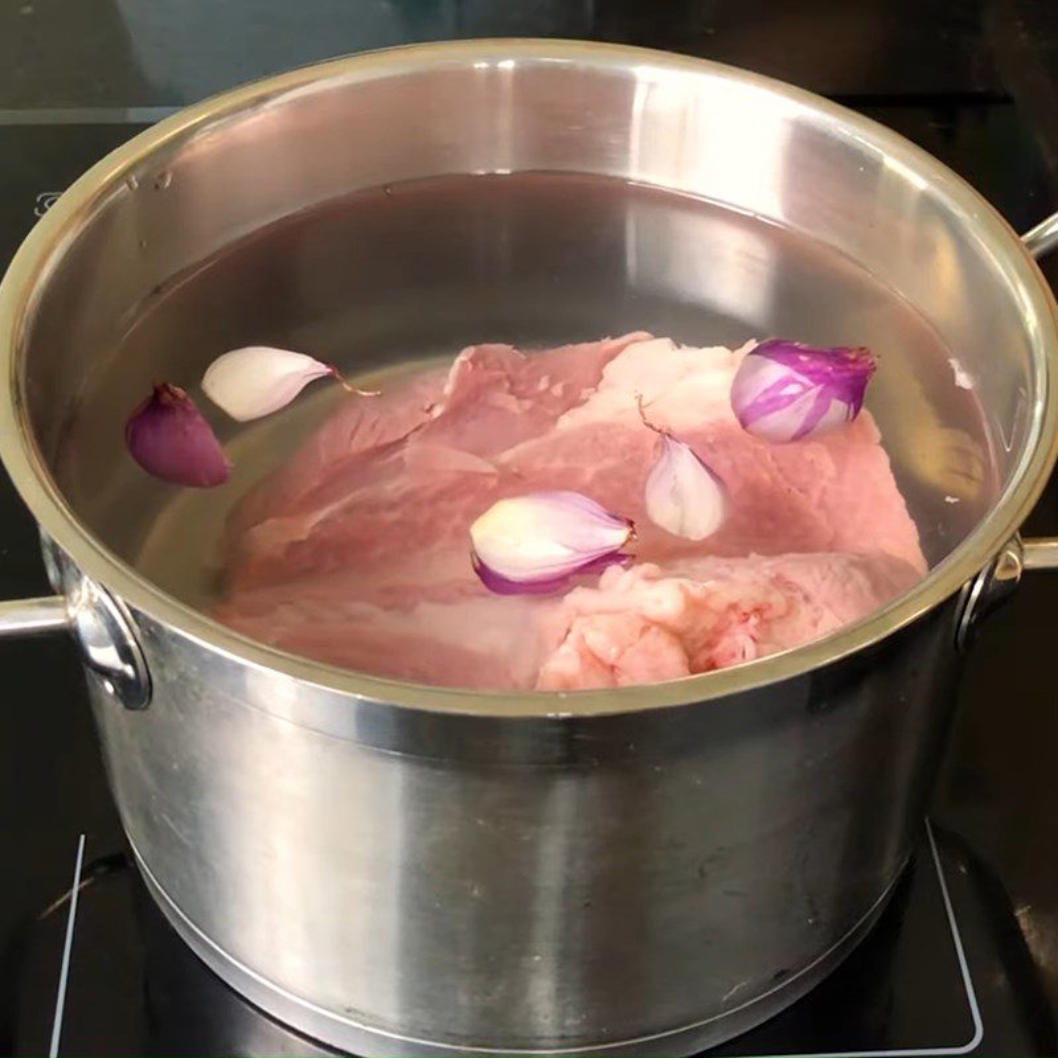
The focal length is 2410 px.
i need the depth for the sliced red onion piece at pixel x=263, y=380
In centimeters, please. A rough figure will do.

About 52 centimeters.

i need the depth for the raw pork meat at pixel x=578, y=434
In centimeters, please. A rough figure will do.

About 51 centimeters.

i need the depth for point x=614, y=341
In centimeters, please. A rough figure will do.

About 54 centimeters.

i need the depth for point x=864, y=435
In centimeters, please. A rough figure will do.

About 51 centimeters.

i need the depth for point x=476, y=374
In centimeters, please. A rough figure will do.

About 53 centimeters.

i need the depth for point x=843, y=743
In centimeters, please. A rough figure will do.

About 41 centimeters.

